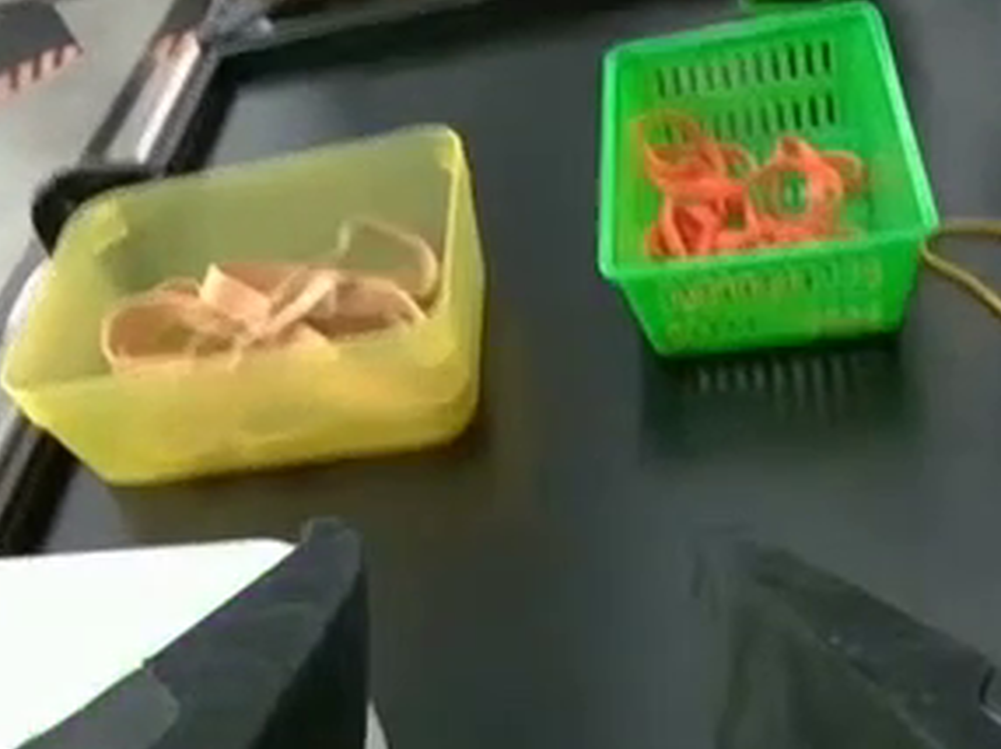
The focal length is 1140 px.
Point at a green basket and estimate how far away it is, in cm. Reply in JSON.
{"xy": [789, 75], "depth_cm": 49.2}
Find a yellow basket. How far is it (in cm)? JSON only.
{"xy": [362, 397], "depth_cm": 43.0}
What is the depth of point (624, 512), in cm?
40.0
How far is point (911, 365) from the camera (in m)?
0.407
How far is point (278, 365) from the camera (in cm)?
41.9
